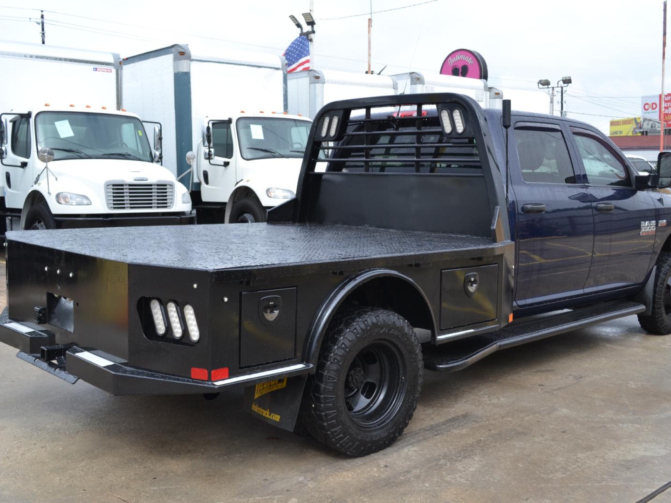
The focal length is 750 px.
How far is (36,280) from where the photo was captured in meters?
4.27

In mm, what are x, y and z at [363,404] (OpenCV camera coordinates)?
(149, 822, 4018)

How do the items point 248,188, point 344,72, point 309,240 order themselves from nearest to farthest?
point 309,240 < point 248,188 < point 344,72

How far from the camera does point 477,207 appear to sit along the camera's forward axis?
5073 mm

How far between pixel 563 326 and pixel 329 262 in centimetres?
254

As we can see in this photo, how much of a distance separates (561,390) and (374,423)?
5.91 ft

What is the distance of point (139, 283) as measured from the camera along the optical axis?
3.40 meters

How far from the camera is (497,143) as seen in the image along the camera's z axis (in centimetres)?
508

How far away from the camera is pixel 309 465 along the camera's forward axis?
3.82 metres

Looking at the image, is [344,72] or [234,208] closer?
[234,208]

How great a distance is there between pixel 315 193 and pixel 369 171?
57 centimetres

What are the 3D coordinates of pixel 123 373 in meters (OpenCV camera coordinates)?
(-0.95, 0.55, 3.39)

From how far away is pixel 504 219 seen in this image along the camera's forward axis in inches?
192

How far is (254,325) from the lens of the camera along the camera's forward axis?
334 centimetres

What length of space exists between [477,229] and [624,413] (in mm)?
1492

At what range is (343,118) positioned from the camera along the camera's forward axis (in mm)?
5906

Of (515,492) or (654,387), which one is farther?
(654,387)

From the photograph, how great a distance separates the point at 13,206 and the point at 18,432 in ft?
25.3

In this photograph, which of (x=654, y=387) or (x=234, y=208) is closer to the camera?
(x=654, y=387)

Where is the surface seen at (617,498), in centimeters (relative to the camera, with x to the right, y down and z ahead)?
(130, 114, 345)

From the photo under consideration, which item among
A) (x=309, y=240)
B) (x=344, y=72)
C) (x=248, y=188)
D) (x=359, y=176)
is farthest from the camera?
(x=344, y=72)

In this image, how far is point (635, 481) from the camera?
3636 millimetres

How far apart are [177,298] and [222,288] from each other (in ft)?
0.74
